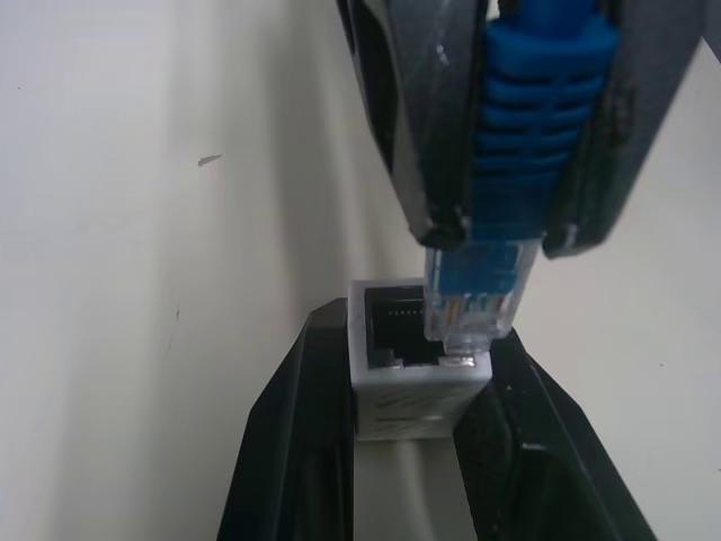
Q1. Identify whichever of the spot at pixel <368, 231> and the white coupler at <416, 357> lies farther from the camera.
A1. the spot at pixel <368, 231>

